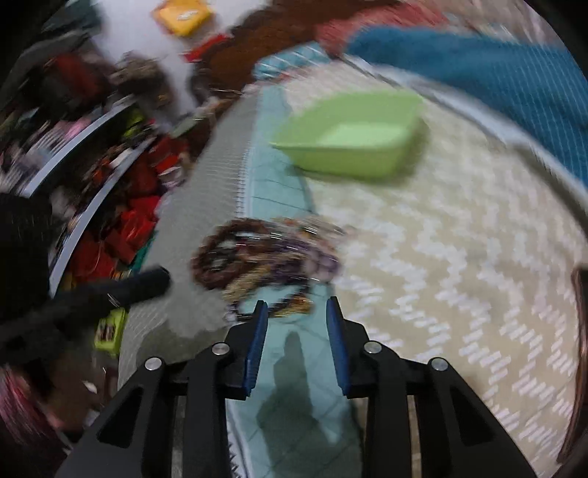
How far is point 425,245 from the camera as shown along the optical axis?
0.152 metres

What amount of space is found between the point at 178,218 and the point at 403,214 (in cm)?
33.7

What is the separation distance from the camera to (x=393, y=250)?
16.2 cm

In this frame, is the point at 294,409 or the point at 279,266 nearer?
the point at 294,409

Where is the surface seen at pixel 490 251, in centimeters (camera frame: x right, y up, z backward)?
(14.5, -0.1, -12.3)

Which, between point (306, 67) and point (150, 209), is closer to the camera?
point (306, 67)

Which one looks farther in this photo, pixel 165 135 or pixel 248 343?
pixel 165 135

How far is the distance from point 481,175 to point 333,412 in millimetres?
250

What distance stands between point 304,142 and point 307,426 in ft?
1.098

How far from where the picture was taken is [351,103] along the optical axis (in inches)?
11.52

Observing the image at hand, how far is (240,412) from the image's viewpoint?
0.131 metres

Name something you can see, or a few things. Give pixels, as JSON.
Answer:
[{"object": "dark strand", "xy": [283, 307]}]

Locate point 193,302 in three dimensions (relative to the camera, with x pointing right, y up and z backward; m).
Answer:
(-0.107, -0.053, -0.214)

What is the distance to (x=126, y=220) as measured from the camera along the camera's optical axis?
1009mm

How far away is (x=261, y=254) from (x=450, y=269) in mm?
160

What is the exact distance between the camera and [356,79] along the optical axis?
509 millimetres

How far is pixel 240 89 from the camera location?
119.6 centimetres

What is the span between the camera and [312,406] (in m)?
0.118
